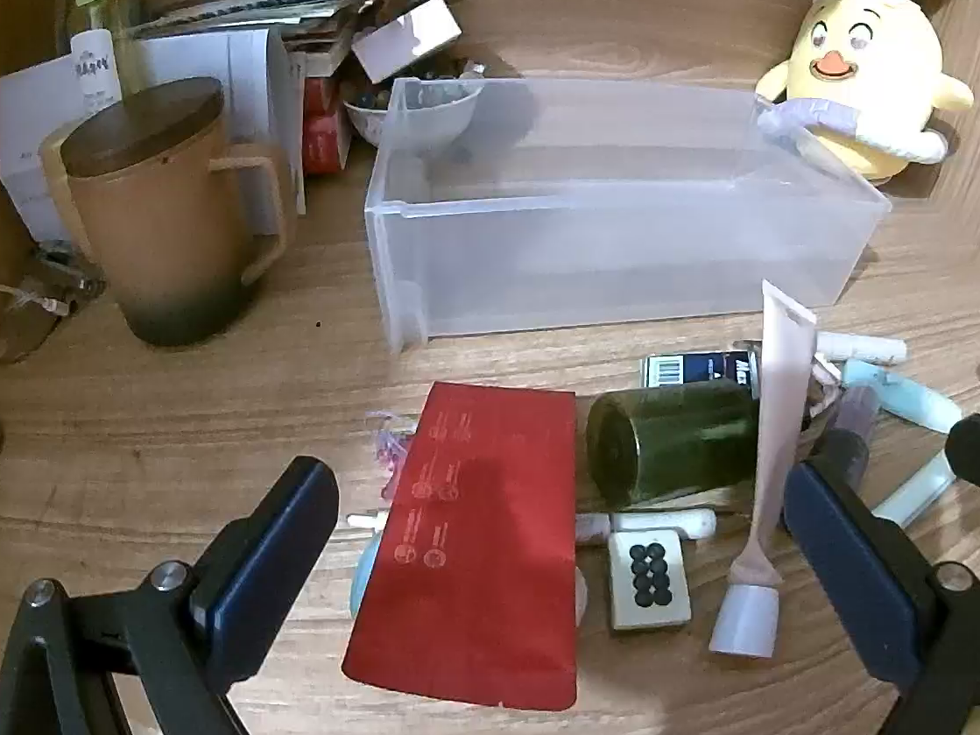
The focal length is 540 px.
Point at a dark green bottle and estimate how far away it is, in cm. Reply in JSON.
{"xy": [656, 444], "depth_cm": 16.5}
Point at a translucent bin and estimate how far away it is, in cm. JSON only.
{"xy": [563, 230], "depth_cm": 21.7}
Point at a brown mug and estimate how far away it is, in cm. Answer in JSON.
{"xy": [155, 191], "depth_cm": 17.5}
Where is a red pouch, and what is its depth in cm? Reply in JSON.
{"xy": [466, 614], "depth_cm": 11.5}
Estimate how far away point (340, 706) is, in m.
0.125
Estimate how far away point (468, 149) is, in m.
0.344
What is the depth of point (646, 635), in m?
0.153
